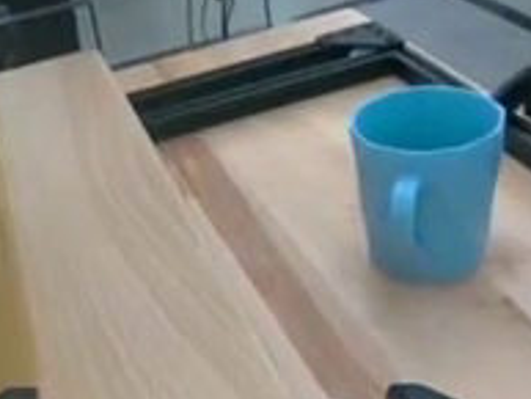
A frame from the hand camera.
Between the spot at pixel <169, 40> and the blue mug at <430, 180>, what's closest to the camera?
The blue mug at <430, 180>.
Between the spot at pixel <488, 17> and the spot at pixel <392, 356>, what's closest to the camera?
The spot at pixel <392, 356>.
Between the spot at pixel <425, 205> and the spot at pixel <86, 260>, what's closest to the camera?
The spot at pixel <86, 260>.
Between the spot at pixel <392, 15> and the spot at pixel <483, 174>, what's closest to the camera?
The spot at pixel <483, 174>.
